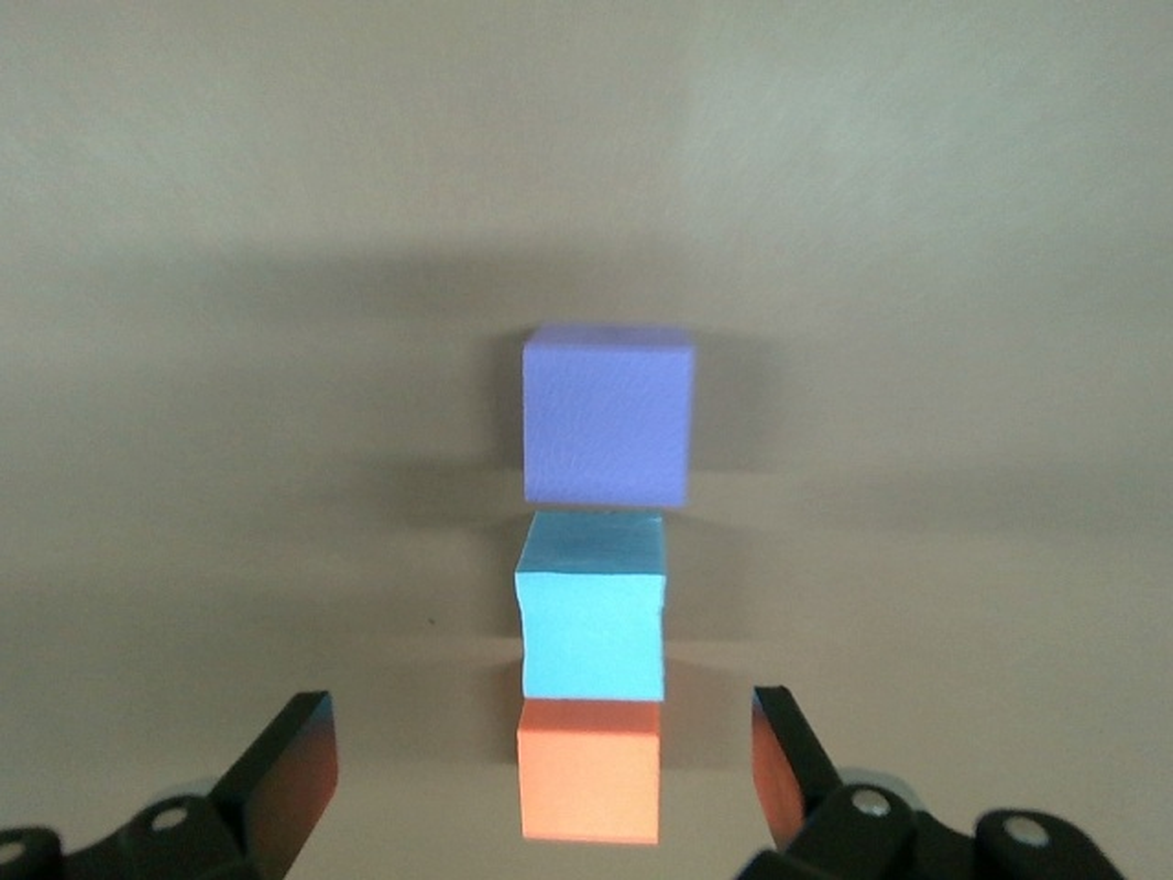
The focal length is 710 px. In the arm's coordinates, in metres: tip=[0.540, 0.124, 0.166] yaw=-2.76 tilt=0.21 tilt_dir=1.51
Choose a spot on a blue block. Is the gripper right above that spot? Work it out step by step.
Blue block: pixel (591, 629)
Where the gripper would land: (595, 467)
Offset right in the image ≈ 0.002 m
Offset up in the image ≈ -0.048 m
Image right, in the arm's axes = (cos(yaw), sin(yaw)) = (cos(-2.76), sin(-2.76)) = (-0.928, -0.372)
Image up, in the arm's axes = (-sin(yaw), cos(yaw)) = (0.372, -0.928)
Move = offset right · image right + offset up · image up = 0.002 · (-0.928, -0.372) + (-0.048) · (0.372, -0.928) = (-0.020, 0.044) m
Goal = tip + move = (0.540, 0.124) + (-0.020, 0.044) = (0.520, 0.168) m
Length of the move = √((-0.020)² + 0.044²) = 0.048 m
Lined up (within 0.02 m)? 0.048 ≥ 0.02, so no
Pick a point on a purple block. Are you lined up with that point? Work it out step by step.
Purple block: pixel (609, 415)
Where the gripper would land: (595, 467)
Offset right in the image ≈ 0.010 m
Offset up in the image ≈ 0.042 m
Image right, in the arm's axes = (cos(yaw), sin(yaw)) = (cos(-2.76), sin(-2.76)) = (-0.928, -0.372)
Image up, in the arm's axes = (-sin(yaw), cos(yaw)) = (0.372, -0.928)
Move = offset right · image right + offset up · image up = 0.010 · (-0.928, -0.372) + 0.042 · (0.372, -0.928) = (0.006, -0.043) m
Goal = tip + move = (0.540, 0.124) + (0.006, -0.043) = (0.546, 0.081) m
Length of the move = √(0.006² + (-0.043)²) = 0.043 m
Lined up (within 0.02 m)? 0.043 ≥ 0.02, so no
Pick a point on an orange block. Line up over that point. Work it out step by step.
Orange block: pixel (591, 770)
Where the gripper would land: (595, 467)
Offset right in the image ≈ 0.002 m
Offset up in the image ≈ -0.119 m
Image right, in the arm's axes = (cos(yaw), sin(yaw)) = (cos(-2.76), sin(-2.76)) = (-0.928, -0.372)
Image up, in the arm's axes = (-sin(yaw), cos(yaw)) = (0.372, -0.928)
Move = offset right · image right + offset up · image up = 0.002 · (-0.928, -0.372) + (-0.119) · (0.372, -0.928) = (-0.046, 0.110) m
Goal = tip + move = (0.540, 0.124) + (-0.046, 0.110) = (0.494, 0.234) m
Length of the move = √((-0.046)² + 0.110²) = 0.119 m
Lined up before the move (within 0.02 m)? 0.119 ≥ 0.02, so no
